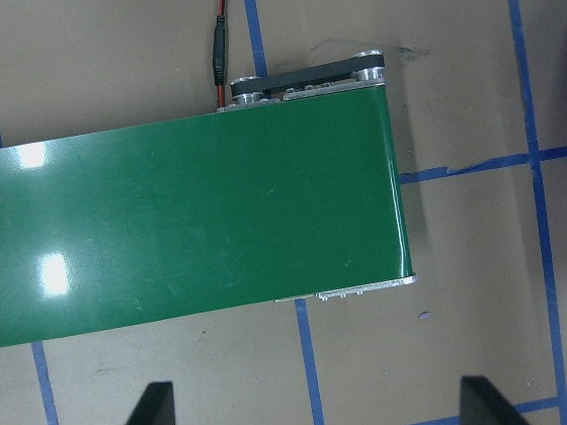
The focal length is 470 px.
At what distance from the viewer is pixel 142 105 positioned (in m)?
0.417

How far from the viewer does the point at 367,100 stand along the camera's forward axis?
1.181 feet

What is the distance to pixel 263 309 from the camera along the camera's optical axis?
43.5cm

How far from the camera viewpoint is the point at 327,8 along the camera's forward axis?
419 mm

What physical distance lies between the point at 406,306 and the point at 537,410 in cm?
16.9

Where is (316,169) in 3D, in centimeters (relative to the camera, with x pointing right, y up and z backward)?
(2.5, 3.3, -36.3)

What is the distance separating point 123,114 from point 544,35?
15.38 inches

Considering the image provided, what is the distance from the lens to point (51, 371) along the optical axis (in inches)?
16.94

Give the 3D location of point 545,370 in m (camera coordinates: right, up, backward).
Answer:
(0.254, -0.154, -0.453)

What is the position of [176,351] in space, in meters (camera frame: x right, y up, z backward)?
(-0.099, -0.129, -0.434)

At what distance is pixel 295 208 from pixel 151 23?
212 millimetres

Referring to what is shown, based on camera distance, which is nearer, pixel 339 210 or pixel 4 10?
pixel 339 210

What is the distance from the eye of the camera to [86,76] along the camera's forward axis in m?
0.413

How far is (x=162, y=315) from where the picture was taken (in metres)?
0.364

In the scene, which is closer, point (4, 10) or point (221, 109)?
point (221, 109)

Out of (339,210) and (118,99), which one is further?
(118,99)

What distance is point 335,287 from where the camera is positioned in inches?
14.47

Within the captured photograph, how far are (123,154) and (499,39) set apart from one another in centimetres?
34.7

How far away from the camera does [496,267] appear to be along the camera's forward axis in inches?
17.44

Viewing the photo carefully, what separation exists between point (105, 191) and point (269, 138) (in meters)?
0.132

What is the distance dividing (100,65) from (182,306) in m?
0.225
